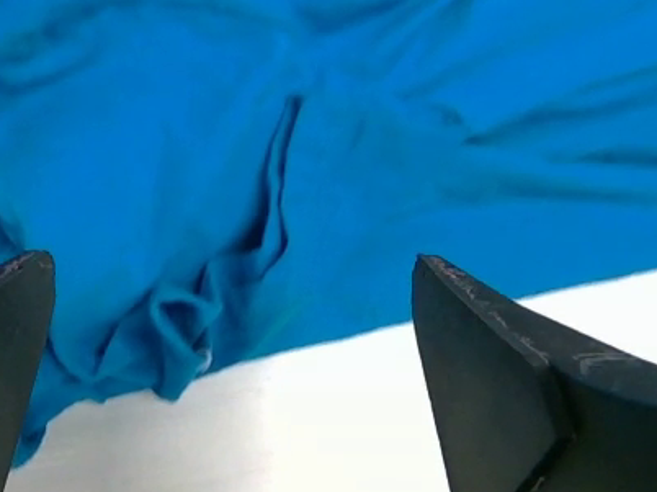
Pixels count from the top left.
| direct distance the surface at (196, 211)–the surface at (574, 340) | 14.8 centimetres |
| the surface at (644, 334) → the surface at (174, 129) length | 29.9 centimetres |
| depth reading for the surface at (280, 15) | 24.2 centimetres |
| viewer distance to the surface at (513, 291) | 32.1 centimetres |
| depth to the surface at (644, 334) | 38.6 centimetres |
| Euclidean distance the surface at (337, 28) to the surface at (513, 291) | 15.2 centimetres |
